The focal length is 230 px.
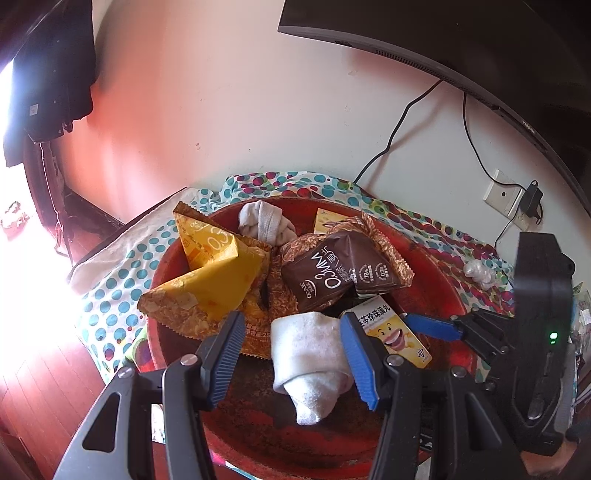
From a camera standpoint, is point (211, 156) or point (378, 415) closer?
point (378, 415)

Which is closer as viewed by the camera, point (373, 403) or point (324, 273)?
point (373, 403)

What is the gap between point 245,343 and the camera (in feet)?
0.533

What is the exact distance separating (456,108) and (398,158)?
0.180 m

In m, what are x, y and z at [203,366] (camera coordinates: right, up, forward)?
(-0.032, -0.041, 0.072)

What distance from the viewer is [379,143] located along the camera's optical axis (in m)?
0.403

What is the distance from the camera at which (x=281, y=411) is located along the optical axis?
5.46 inches

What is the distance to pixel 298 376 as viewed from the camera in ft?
0.395

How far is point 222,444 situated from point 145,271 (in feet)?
1.270

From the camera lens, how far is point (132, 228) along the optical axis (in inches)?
17.85

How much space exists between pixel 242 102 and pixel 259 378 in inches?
21.67

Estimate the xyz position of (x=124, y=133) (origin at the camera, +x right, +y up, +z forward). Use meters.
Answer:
(-0.656, 0.475, 0.613)

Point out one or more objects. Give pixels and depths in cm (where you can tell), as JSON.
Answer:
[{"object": "monitor", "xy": [443, 37]}, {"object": "rolled white sock", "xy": [307, 355], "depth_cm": 12.8}, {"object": "socket", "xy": [506, 192]}]

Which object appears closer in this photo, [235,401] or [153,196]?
[235,401]

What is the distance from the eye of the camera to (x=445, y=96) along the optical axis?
0.286 m

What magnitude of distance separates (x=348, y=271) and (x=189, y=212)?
13.7 cm

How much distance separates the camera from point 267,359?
0.170m

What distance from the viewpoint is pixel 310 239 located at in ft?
0.672
